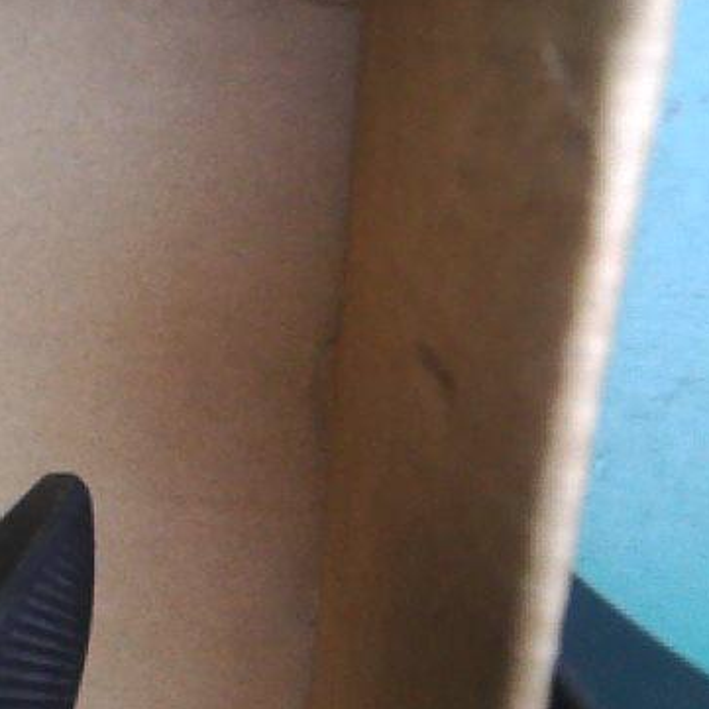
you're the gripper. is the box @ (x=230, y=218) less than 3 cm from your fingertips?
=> Nope
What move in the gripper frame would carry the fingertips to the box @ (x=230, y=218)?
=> Left by 0.4 cm, up by 2.6 cm, forward by 5.6 cm
